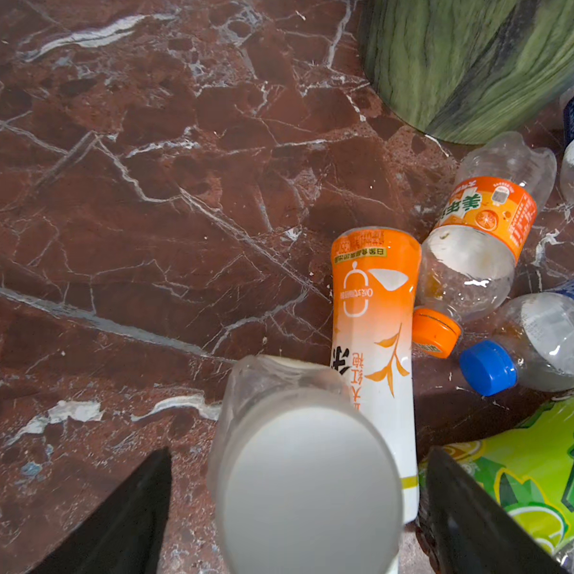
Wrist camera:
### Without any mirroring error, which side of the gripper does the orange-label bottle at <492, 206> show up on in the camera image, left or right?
Right

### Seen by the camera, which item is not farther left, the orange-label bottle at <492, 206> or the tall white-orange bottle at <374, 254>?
The orange-label bottle

